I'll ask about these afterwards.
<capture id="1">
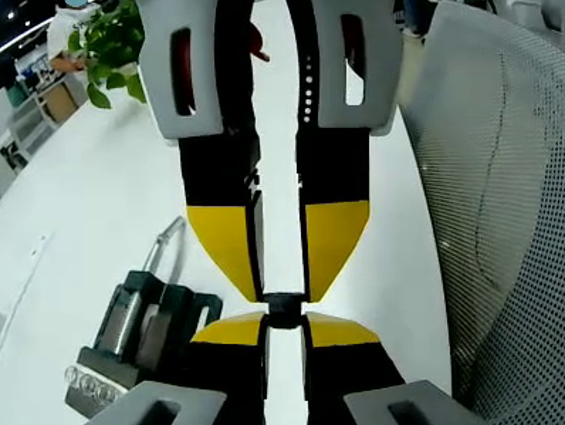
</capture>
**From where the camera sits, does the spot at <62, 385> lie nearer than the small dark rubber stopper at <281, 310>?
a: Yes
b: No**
b

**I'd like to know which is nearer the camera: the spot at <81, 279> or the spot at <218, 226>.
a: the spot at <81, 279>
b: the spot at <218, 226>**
b

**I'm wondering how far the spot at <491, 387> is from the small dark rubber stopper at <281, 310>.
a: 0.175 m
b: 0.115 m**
a

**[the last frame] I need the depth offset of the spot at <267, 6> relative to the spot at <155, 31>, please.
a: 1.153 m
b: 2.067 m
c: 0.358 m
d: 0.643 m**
a

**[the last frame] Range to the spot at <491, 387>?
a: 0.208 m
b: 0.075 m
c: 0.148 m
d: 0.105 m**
c

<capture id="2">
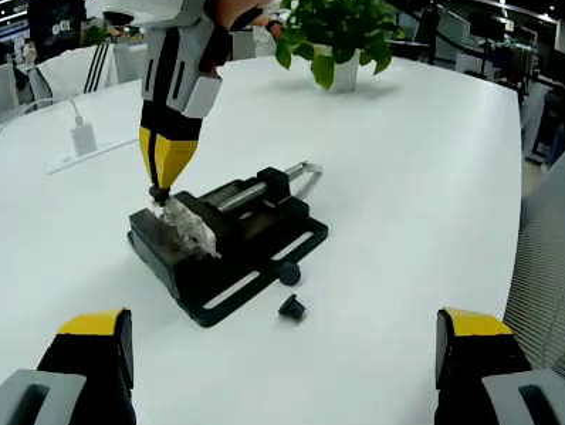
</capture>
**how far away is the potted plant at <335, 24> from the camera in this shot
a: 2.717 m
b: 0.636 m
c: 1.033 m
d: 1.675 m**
b

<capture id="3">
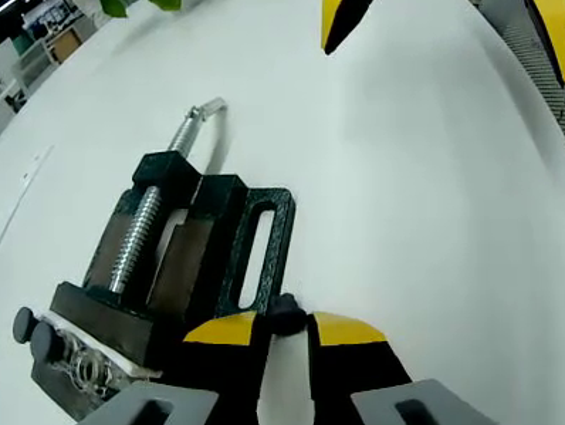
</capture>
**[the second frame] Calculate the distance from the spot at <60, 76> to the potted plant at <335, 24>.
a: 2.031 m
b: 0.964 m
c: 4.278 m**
b

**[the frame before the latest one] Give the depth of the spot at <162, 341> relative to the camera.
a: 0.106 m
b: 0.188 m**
b

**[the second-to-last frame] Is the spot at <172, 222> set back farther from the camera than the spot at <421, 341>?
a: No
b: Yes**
b

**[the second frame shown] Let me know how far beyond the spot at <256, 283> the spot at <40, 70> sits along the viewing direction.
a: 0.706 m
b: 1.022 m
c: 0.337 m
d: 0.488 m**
d

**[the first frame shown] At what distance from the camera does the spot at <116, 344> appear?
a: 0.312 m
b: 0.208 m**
b

